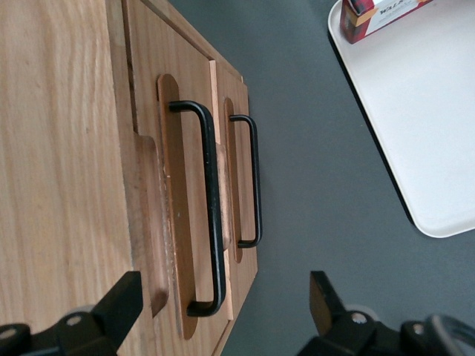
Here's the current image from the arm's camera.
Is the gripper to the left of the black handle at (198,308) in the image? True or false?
false
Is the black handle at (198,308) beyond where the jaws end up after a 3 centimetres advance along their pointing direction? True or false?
true
